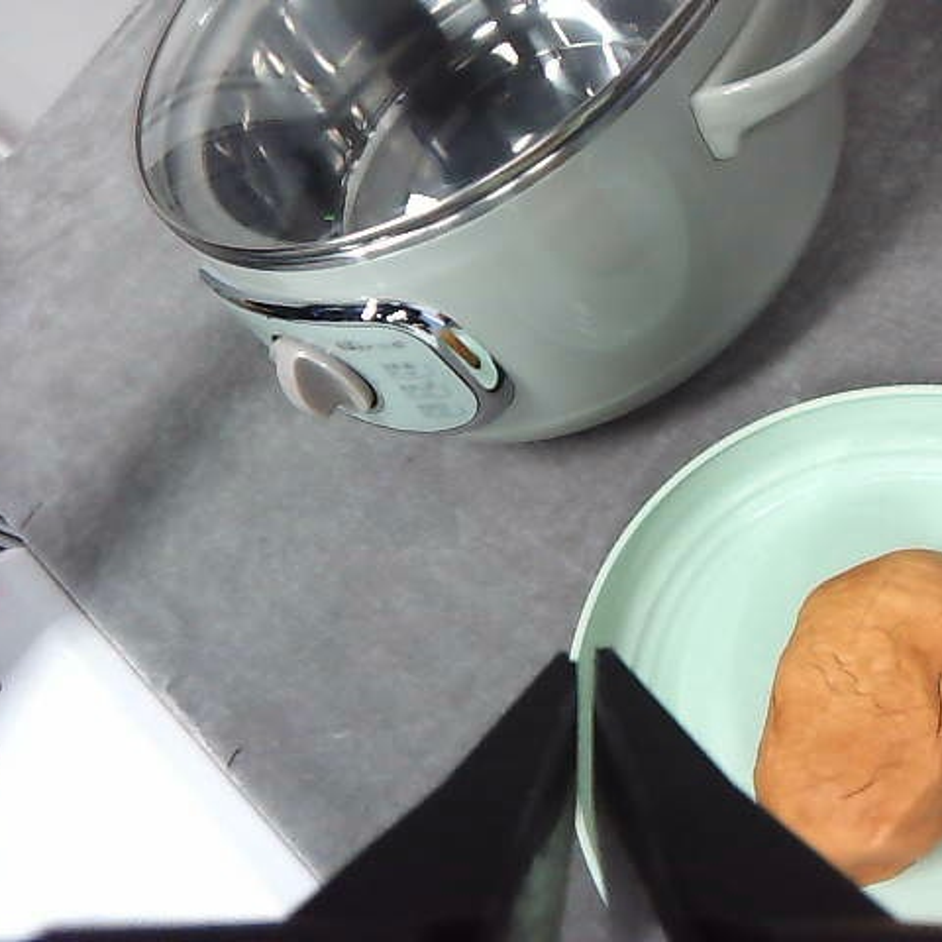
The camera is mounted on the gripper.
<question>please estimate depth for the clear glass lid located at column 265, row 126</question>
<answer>approximately 37.6 cm</answer>
